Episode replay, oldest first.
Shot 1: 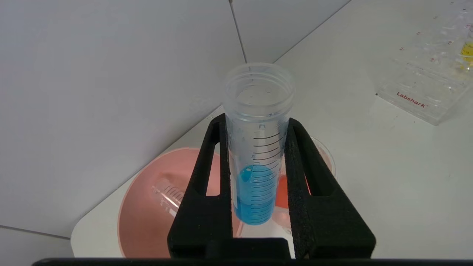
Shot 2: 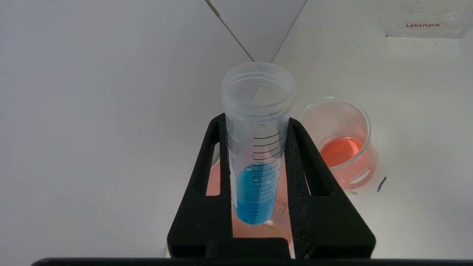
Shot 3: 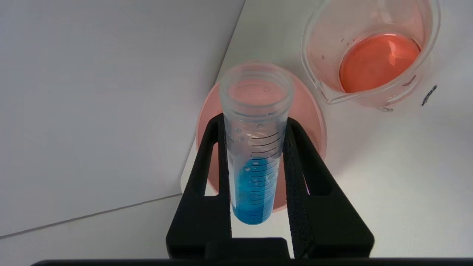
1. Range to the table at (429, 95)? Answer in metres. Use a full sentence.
From the viewpoint of this photo, the table at (429, 95) is 0.215 m away.
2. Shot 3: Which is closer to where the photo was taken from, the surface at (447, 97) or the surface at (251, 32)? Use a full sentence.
Of the two, the surface at (447, 97) and the surface at (251, 32), the one nearest the camera is the surface at (447, 97).
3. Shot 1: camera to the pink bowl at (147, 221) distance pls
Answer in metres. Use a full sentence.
From the lens, the pink bowl at (147, 221) is about 0.301 m away.
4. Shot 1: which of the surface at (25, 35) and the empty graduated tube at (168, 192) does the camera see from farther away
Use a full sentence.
Between the empty graduated tube at (168, 192) and the surface at (25, 35), the one that lies farther from the camera is the empty graduated tube at (168, 192).
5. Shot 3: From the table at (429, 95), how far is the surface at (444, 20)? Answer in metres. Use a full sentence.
In the real scene, the table at (429, 95) and the surface at (444, 20) are separated by 0.066 m, point to point.
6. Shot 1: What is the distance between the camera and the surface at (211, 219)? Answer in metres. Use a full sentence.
Seen from the camera, the surface at (211, 219) lies at a depth of 0.072 m.
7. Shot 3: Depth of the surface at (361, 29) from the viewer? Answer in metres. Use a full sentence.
Along the camera's viewing axis, the surface at (361, 29) is 0.225 m out.
